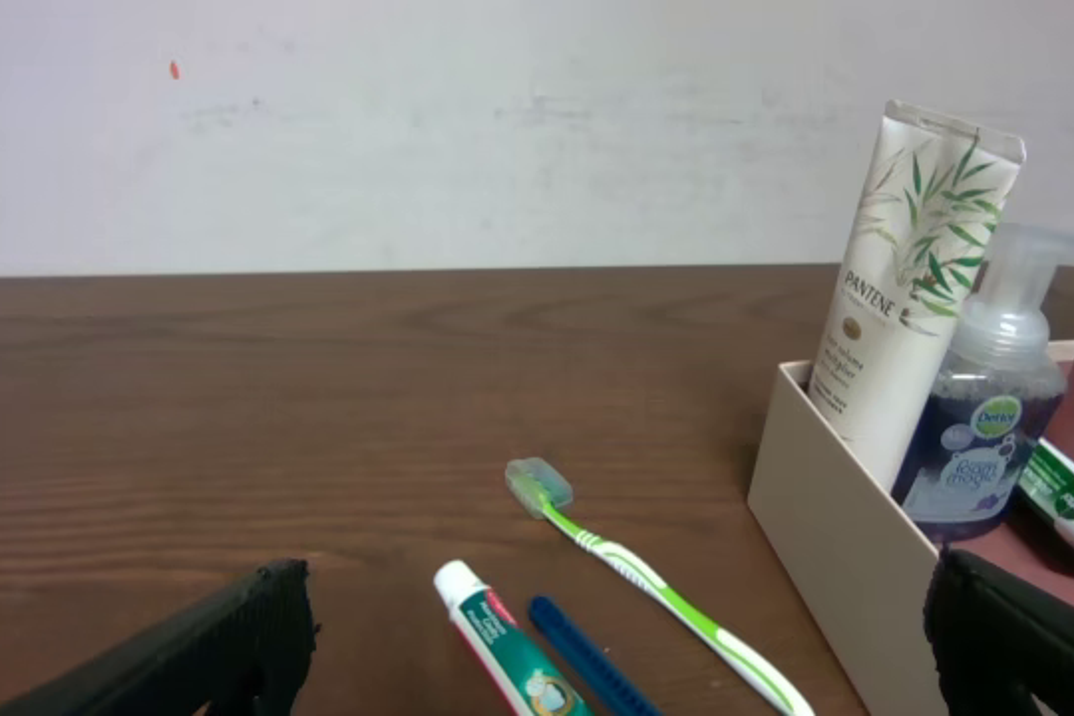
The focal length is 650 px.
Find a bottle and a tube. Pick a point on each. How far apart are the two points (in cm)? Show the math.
Bottle: at (997, 388), depth ≈ 29.2 cm
Tube: at (945, 162), depth ≈ 22.9 cm
Offset across the image ≈ 10.1 cm
Depth offset = 29.2 − 22.9 = 6.3 cm
Total distance = √(offset across the image² + depth offset²) = √(10.1² + 6.3²) = 11.9 cm
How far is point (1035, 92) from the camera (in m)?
0.616
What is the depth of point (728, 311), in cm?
56.9
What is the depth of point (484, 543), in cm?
32.3
